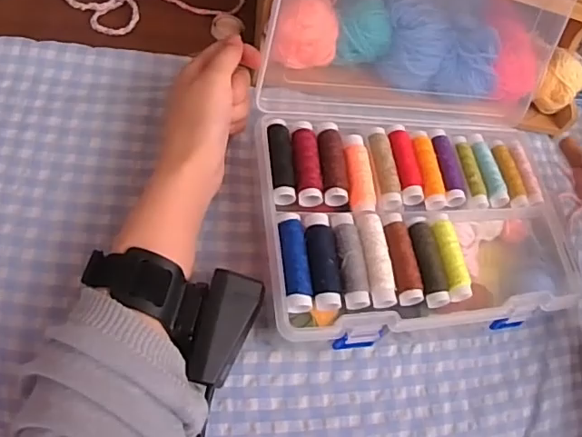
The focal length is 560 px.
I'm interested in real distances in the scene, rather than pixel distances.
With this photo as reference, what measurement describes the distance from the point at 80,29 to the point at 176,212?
0.218 meters

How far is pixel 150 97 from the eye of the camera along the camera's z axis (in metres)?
0.421

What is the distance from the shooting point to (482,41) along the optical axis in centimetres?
45.6

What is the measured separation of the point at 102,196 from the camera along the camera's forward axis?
14.75 inches

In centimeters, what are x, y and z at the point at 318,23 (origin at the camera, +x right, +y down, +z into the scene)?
(2.1, -15.0, 41.4)

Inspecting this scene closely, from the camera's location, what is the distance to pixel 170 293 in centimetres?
30.9

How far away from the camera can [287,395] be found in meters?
0.343

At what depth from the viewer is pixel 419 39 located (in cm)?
43.6

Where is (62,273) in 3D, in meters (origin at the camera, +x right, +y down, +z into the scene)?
(-0.148, 0.040, 0.343)

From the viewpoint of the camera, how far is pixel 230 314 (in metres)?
0.320

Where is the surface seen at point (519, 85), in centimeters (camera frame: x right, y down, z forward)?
(20.3, -11.2, 45.5)

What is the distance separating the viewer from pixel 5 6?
1.400 feet

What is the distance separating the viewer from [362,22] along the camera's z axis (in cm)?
43.3
